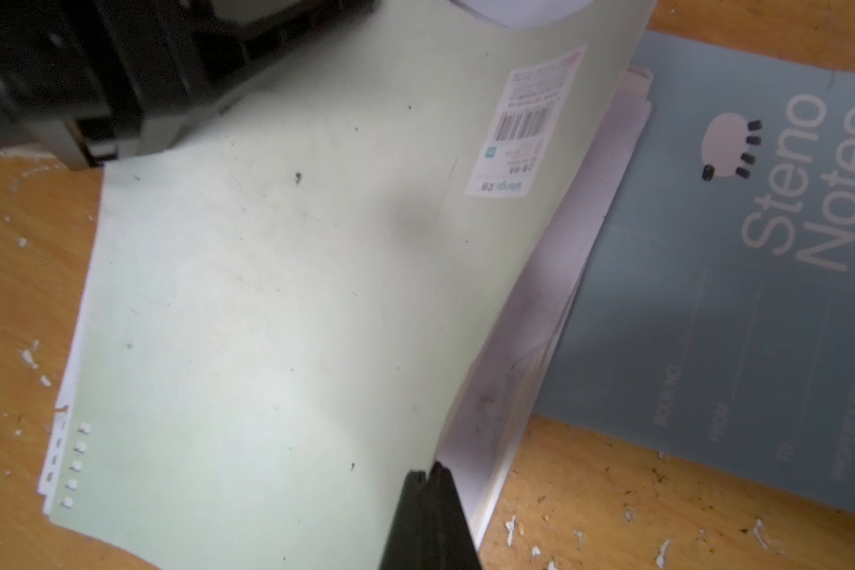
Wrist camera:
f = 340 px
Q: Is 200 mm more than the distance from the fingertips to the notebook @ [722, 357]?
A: Yes
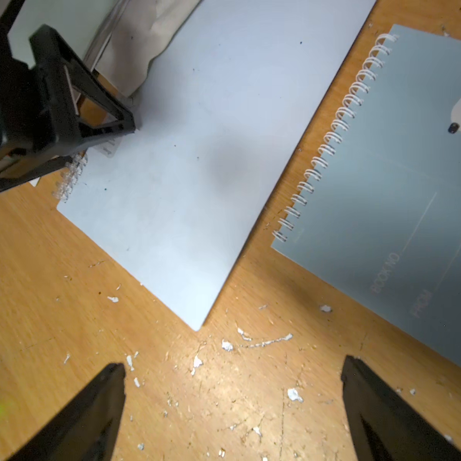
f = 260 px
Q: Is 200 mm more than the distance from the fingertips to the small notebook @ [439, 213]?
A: Yes
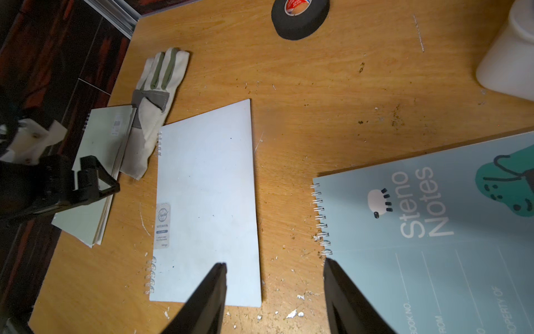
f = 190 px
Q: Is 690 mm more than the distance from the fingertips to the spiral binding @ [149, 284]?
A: Yes
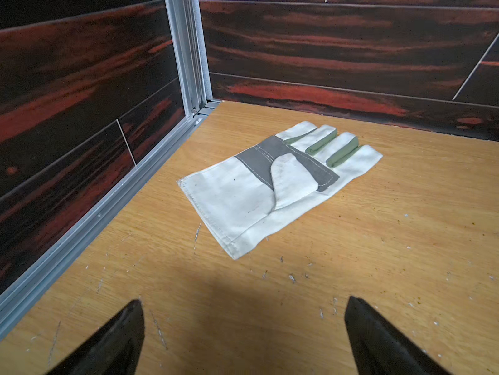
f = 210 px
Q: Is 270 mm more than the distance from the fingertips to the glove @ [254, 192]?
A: Yes
